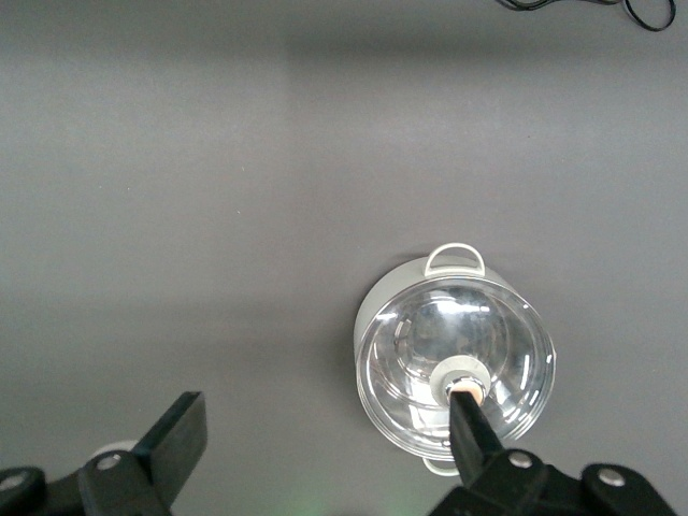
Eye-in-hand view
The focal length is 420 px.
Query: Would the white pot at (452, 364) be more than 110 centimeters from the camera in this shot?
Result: no
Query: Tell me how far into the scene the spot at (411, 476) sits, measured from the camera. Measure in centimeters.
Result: 68.0 centimeters, roughly.
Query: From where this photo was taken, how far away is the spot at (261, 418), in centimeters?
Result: Its depth is about 66.5 centimeters.
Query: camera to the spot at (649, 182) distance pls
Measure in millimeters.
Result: Somewhere near 580 millimeters.
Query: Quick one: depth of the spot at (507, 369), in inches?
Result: Depth: 22.7 inches.
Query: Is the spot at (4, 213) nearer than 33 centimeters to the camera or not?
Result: no
